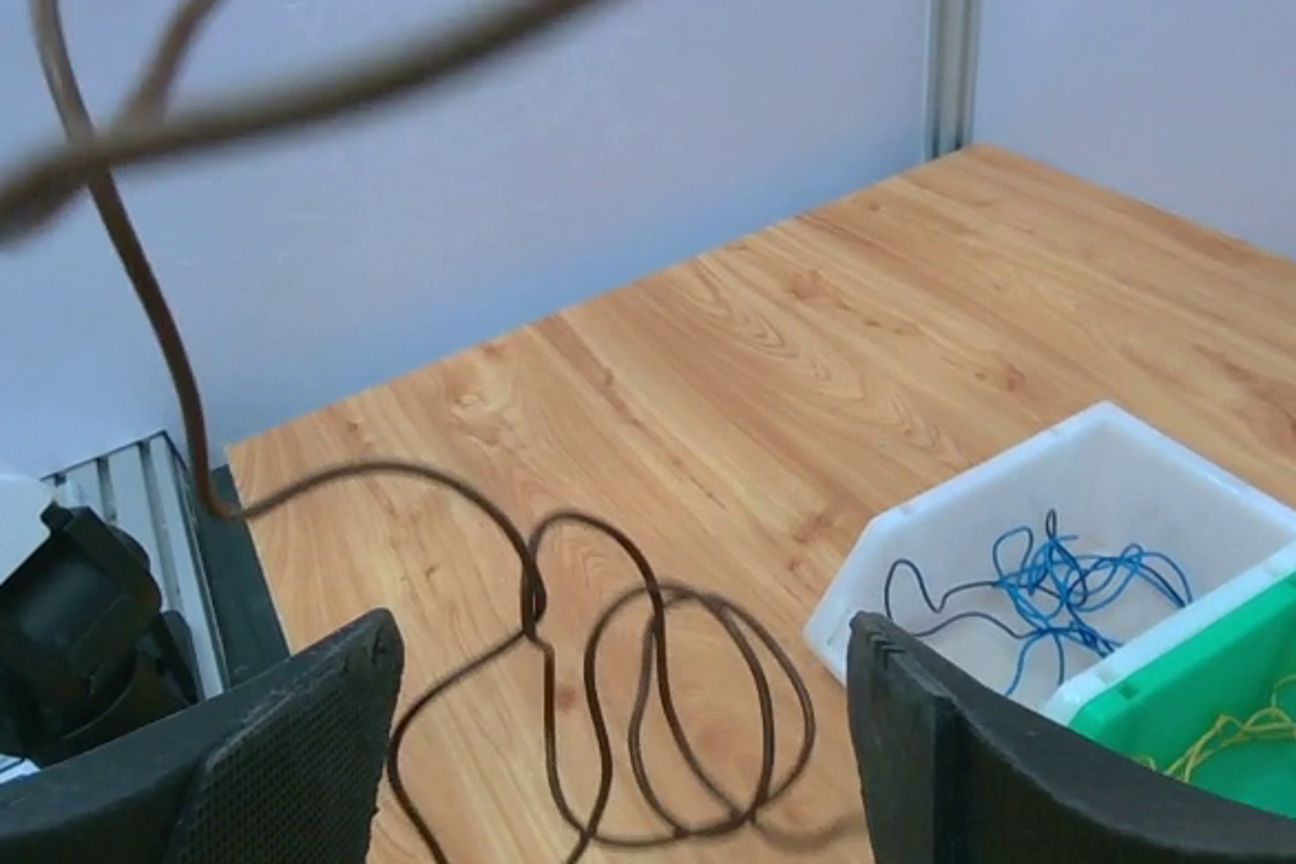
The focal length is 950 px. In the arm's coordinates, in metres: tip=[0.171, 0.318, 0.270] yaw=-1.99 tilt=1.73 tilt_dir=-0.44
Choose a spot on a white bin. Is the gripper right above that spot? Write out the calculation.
White bin: pixel (949, 542)
Going straight down, the gripper lands: below the picture
Error right in the picture ≈ 0.112 m
Error up in the picture ≈ 0.222 m
Picture right, in the arm's axes = (cos(yaw), sin(yaw)) = (cos(-1.99), sin(-1.99)) = (-0.407, -0.913)
Picture up, in the arm's axes = (-sin(yaw), cos(yaw)) = (0.913, -0.407)
Move = error right · picture right + error up · picture up = 0.112 · (-0.407, -0.913) + 0.222 · (0.913, -0.407) = (0.157, -0.193) m
Target = tip + move = (0.171, 0.318) + (0.157, -0.193) = (0.328, 0.125) m
Length of the move = √(0.157² + (-0.193)²) = 0.249 m
Lined up (within 0.02 m)? 0.249 ≥ 0.02, so no
